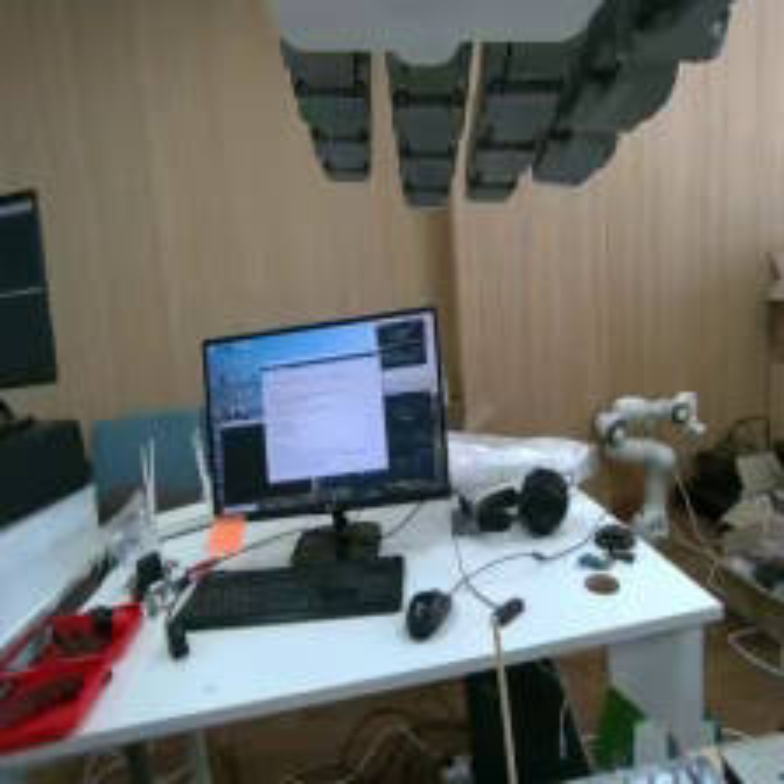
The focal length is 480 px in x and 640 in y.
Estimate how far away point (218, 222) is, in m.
2.679
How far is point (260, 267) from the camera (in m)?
2.706
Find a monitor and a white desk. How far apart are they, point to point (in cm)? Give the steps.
Monitor: at (327, 418), depth: about 108.1 cm
White desk: at (551, 610), depth: about 81.3 cm
Difference across the image: about 48.1 cm
Depth difference = 108.1 - 81.3 = 26.8 cm
Total distance = sqrt(difference across the image^2 + depth difference^2) = sqrt(48.1^2 + 26.8^2) = 55.1 cm
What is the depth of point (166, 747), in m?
1.696
